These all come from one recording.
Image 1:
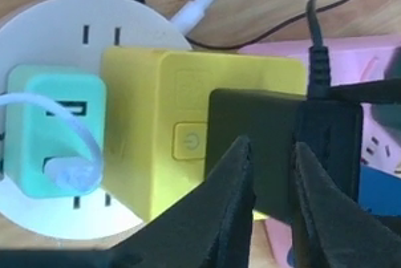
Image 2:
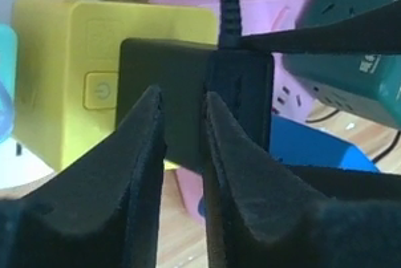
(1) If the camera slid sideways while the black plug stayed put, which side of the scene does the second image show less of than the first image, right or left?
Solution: left
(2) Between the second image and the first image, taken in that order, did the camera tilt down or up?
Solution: up
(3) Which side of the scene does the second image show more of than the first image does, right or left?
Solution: right
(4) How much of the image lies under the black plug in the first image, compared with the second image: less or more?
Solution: less
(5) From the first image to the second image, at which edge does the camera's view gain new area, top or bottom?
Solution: bottom
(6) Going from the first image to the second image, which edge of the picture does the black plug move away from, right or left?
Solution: right
